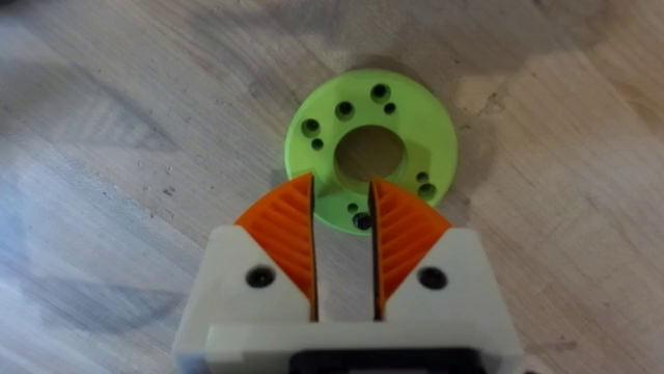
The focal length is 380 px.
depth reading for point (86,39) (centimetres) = 19.4
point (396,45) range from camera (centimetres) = 19.2
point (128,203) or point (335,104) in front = point (335,104)
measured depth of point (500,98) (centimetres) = 20.1
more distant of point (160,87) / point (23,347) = point (23,347)
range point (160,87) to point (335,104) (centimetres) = 9.6
